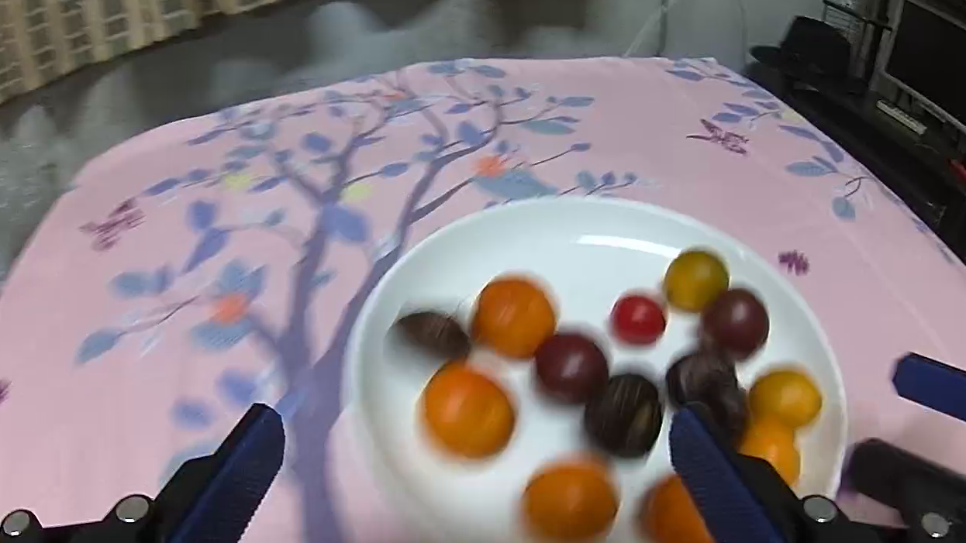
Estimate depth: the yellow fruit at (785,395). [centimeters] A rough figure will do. 18 cm.
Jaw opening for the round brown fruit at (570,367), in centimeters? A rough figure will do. 3 cm.
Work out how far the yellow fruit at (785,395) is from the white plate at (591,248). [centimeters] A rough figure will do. 15 cm.
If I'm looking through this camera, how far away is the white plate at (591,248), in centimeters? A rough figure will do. 30 cm.
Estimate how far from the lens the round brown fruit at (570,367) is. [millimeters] 200 mm.
